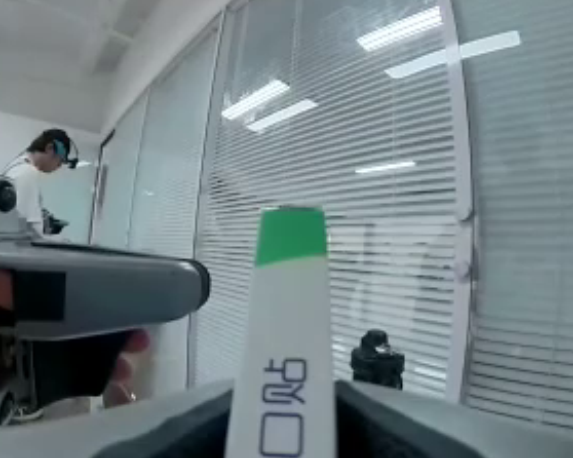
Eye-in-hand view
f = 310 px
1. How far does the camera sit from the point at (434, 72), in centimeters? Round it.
I'd say 65 cm.
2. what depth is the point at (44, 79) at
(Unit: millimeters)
Approximately 3290 mm.
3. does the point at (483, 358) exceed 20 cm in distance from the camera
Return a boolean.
True
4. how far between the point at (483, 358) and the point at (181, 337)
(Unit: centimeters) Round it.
Just about 136 cm.
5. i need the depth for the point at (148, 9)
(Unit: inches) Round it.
I'd estimate 106 in.
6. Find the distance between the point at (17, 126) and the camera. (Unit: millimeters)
The depth is 3191 mm.
